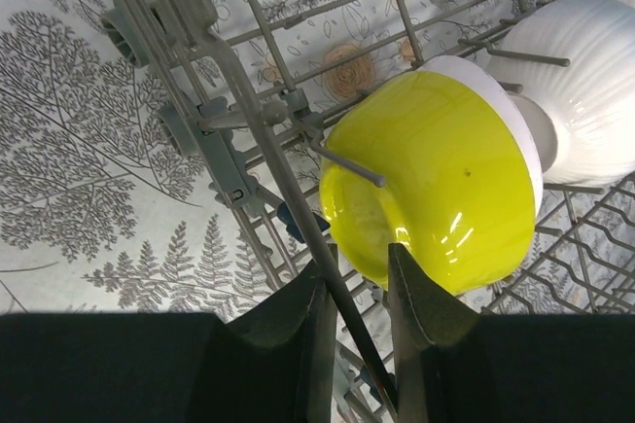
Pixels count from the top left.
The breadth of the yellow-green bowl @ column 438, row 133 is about 93mm.
